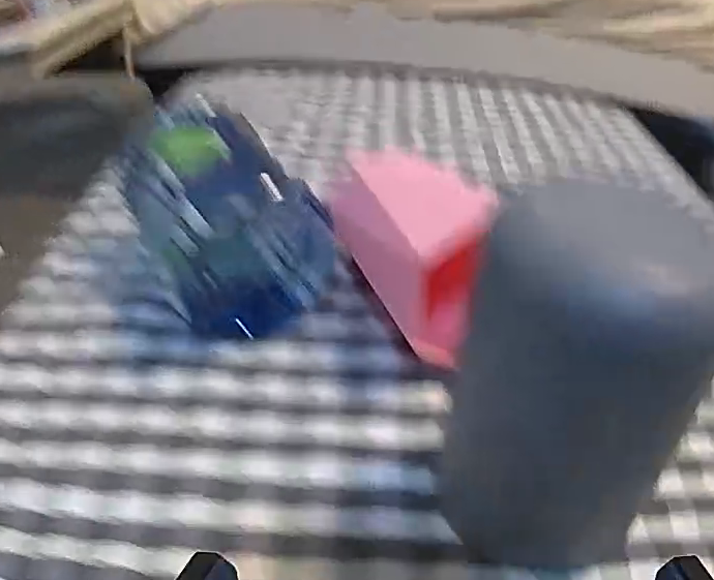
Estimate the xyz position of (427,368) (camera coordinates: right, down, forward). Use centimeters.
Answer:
(2.7, 3.0, 24.5)

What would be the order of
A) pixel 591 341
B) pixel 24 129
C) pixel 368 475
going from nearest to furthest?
1. pixel 591 341
2. pixel 368 475
3. pixel 24 129

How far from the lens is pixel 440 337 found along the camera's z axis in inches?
9.26

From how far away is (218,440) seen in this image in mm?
212

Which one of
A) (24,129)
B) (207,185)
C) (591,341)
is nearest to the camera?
(591,341)

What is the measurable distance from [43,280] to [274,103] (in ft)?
0.832

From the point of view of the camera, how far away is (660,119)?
6.088 ft

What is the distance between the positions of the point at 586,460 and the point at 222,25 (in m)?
1.483

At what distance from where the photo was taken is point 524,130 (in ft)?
1.530

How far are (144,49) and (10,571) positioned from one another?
151.2cm

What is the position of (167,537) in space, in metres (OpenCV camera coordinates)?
(-0.060, 0.073, 0.179)

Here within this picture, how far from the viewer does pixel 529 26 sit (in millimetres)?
1369

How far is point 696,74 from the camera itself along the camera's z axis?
1353mm

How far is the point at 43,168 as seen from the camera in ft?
2.614

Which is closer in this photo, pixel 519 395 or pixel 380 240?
pixel 519 395

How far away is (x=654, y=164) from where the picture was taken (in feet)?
1.445

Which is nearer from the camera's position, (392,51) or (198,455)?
(198,455)

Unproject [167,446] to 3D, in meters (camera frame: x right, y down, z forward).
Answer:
(-0.066, 0.051, 0.208)

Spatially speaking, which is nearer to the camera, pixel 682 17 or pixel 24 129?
pixel 24 129

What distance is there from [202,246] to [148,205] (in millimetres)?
50

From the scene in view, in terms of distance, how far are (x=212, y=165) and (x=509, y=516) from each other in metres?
0.168

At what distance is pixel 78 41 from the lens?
3.603ft

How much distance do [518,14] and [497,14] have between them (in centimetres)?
5.0
